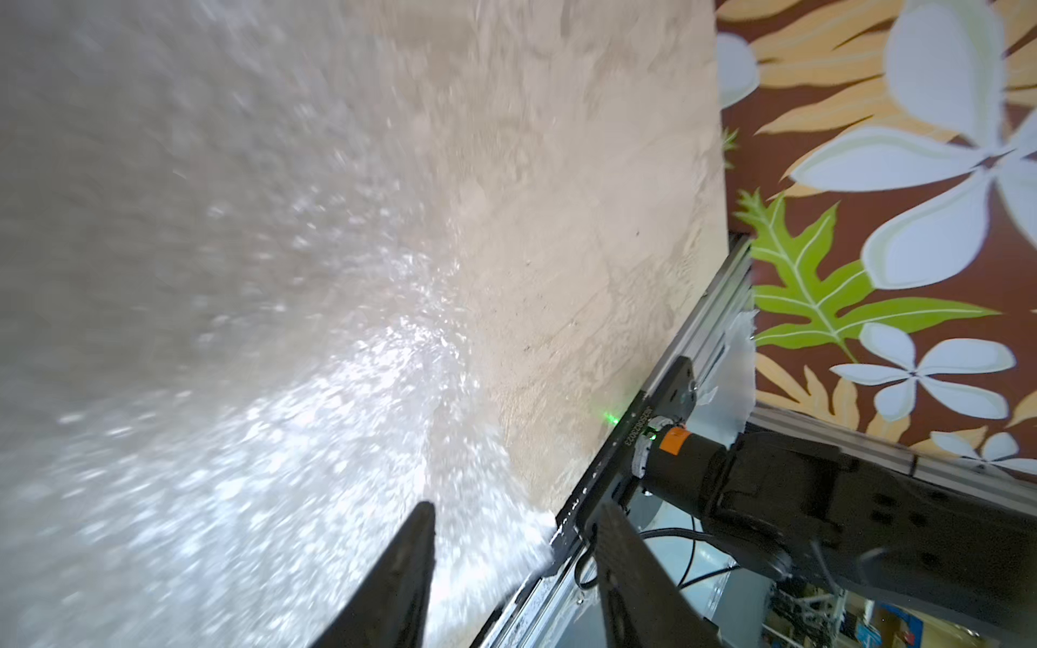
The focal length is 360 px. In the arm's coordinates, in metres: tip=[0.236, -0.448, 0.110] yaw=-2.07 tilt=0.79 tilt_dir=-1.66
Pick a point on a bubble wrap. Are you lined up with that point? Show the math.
Bubble wrap: at (243, 399)
Going straight down, the gripper lands at: (373, 408)
Error right in the picture ~ -0.046 m
Error up in the picture ~ 0.017 m
Picture right, in the arm's axes = (cos(yaw), sin(yaw)) = (cos(-2.07), sin(-2.07)) = (-0.479, -0.878)
Picture up, in the arm's axes = (-sin(yaw), cos(yaw)) = (0.878, -0.479)
Move = error right * picture right + error up * picture up = -0.046 * (-0.479, -0.878) + 0.017 * (0.878, -0.479) = (0.037, 0.032) m
Target = tip + move = (0.236, -0.448) + (0.037, 0.032) = (0.273, -0.416) m
Distance to move = sqrt(0.037**2 + 0.032**2) = 0.049 m
Lined up (within 0.02 m)? 0.049 >= 0.02, so no
